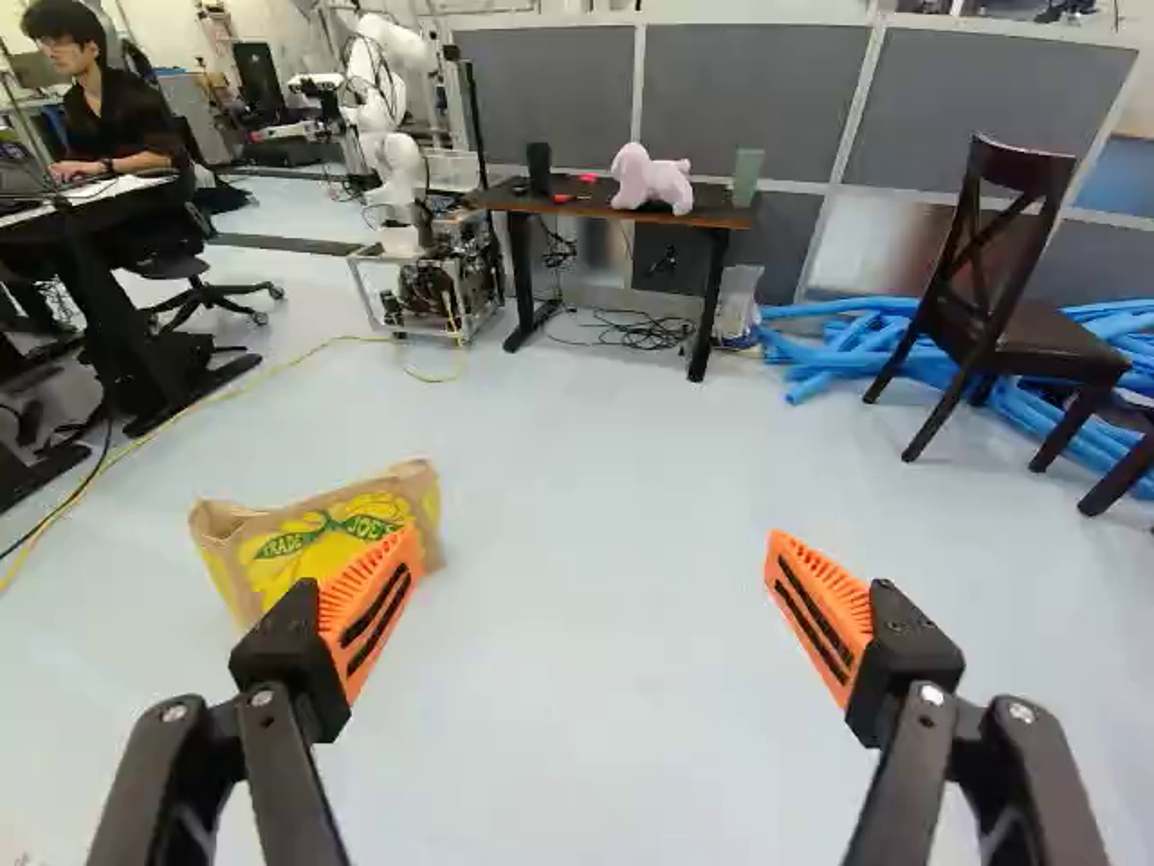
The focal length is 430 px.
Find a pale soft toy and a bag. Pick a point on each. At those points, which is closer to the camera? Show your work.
Pale soft toy: pixel (646, 179), depth: about 141.6 cm
Bag: pixel (258, 551), depth: about 88.6 cm
Depths: 88.6 < 141.6
Closer to the camera: bag
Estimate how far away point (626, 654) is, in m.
0.968
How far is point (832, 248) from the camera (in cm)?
188.2
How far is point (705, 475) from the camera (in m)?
1.406
